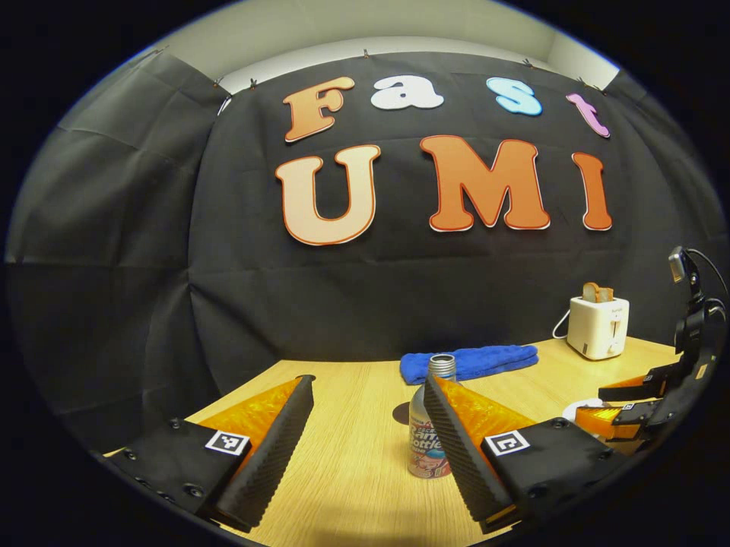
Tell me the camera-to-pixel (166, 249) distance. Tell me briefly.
It's roughly 544 millimeters from the lens.
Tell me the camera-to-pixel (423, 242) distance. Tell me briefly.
It's roughly 593 millimeters from the lens.
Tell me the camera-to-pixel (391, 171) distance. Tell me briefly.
It's roughly 593 millimeters from the lens.
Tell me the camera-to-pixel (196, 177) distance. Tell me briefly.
It's roughly 649 millimeters from the lens.
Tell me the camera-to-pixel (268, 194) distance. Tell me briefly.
It's roughly 635 millimeters from the lens.
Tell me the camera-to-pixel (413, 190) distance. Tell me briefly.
It's roughly 588 millimeters from the lens.
